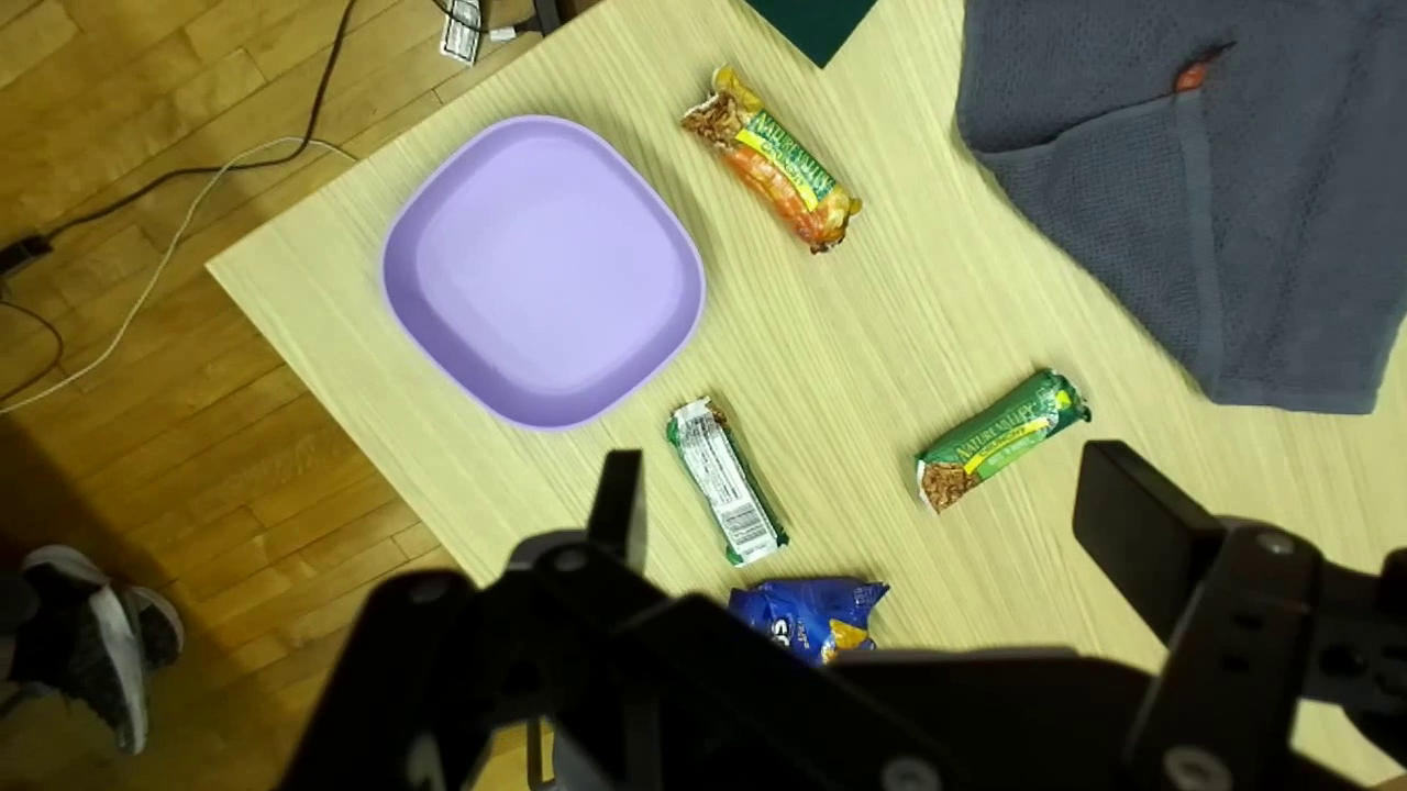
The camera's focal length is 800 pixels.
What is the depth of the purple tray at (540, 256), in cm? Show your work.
Actual size ≈ 18.5 cm
Edges: (438, 169), (647, 379)
Apparent size = √((647 - 438)² + (379 - 169)²) = 296 px
Depth = focal length · actual size / apparent size = 800 · 18.5 / 296 = 50.0 cm
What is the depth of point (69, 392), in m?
1.31
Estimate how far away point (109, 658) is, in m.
1.33
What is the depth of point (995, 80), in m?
0.50
